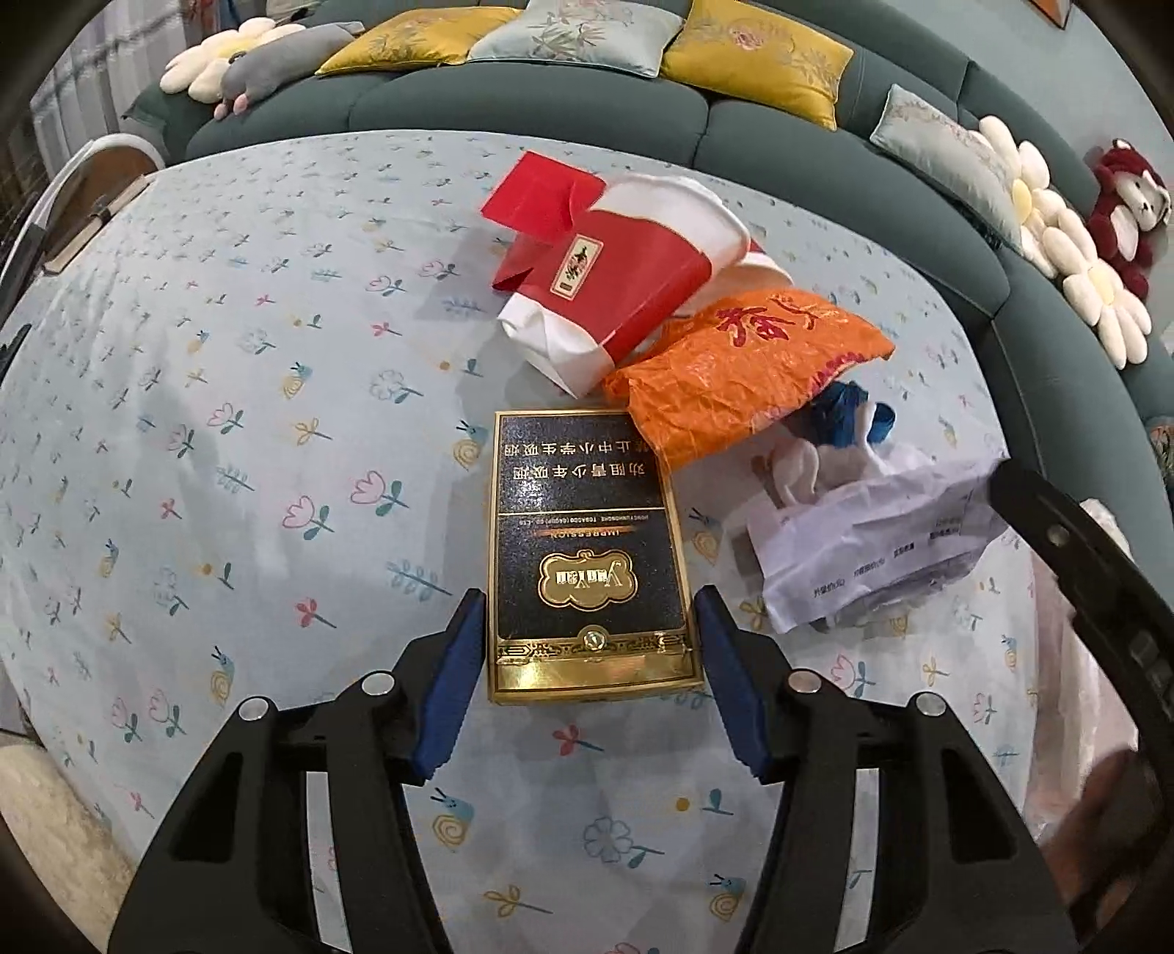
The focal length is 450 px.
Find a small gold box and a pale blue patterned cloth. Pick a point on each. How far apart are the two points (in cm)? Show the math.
Small gold box: at (588, 588), depth ≈ 11.6 cm
Pale blue patterned cloth: at (250, 402), depth ≈ 16.8 cm
Difference in the image plane ≈ 17.2 cm
Depth difference = 16.8 - 11.6 = 5.2 cm
Total distance = sqrt(difference in the image plane^2 + depth difference^2) = sqrt(17.2^2 + 5.2^2) = 18.0 cm
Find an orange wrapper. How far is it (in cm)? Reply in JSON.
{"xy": [727, 369], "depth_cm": 13.8}
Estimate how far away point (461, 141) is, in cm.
32.1
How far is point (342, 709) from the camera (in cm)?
6.5
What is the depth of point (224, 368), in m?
0.17
